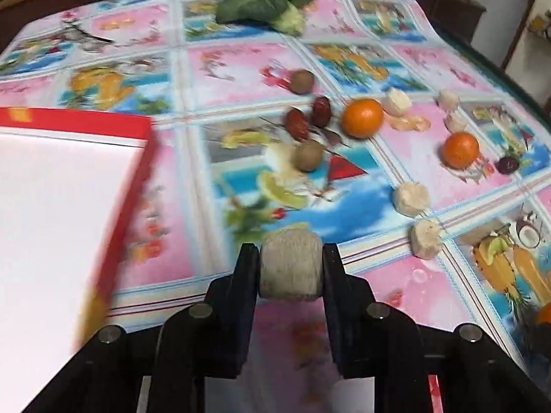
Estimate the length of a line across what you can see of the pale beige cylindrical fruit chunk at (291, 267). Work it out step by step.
Physical span ≈ 2.8 cm
Opposite edges: (291, 225), (291, 299)
Span in the image = 299 − 225 = 74 px
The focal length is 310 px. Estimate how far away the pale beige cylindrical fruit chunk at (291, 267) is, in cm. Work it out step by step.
Distance from the camera = focal length × physical span / span in the image = 310 × 2.8 / 74 = 11.7 cm
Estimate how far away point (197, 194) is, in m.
0.184
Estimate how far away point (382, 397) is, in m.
0.047
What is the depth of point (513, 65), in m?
1.023
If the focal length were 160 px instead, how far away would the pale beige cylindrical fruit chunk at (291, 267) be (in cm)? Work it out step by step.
Distance from the camera = focal length × physical span / span in the image = 160 × 2.8 / 74 = 6.1 cm
